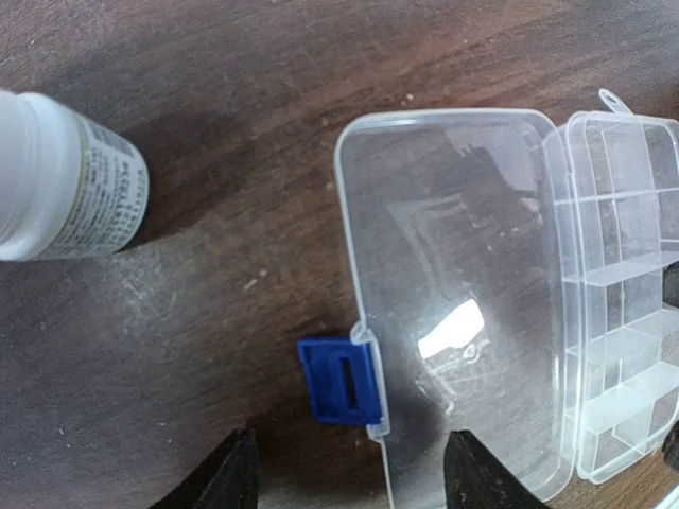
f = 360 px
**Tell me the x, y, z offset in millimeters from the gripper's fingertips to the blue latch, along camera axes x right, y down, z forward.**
(-4, -27, -1)

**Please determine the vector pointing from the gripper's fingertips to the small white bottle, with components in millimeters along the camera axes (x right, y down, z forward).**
(-52, -69, -41)

